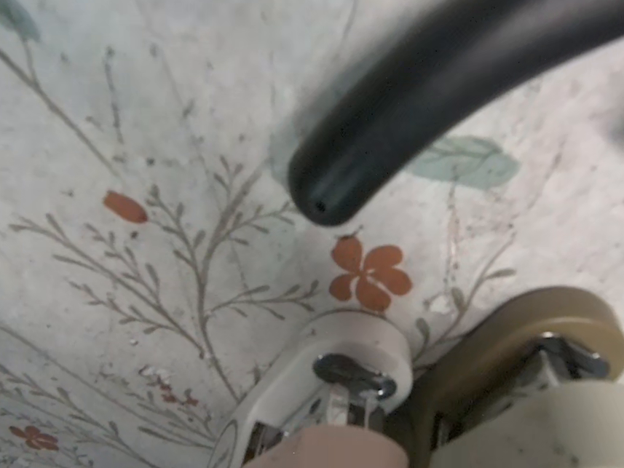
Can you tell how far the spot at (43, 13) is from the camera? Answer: 76 millimetres
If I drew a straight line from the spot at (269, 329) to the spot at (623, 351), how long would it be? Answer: 74 millimetres
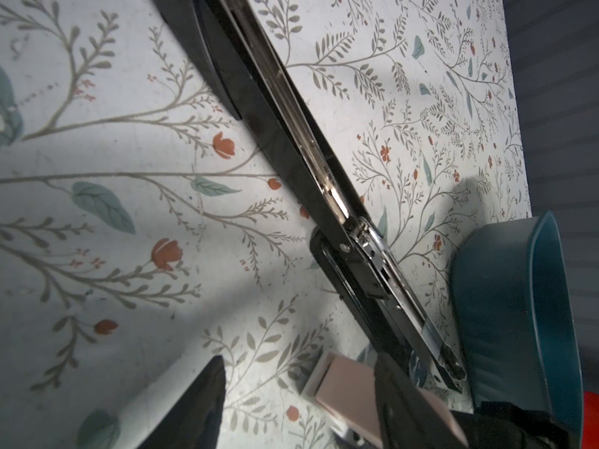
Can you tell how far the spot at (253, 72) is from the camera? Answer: 105 millimetres
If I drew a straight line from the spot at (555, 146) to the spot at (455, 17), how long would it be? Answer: 380 millimetres
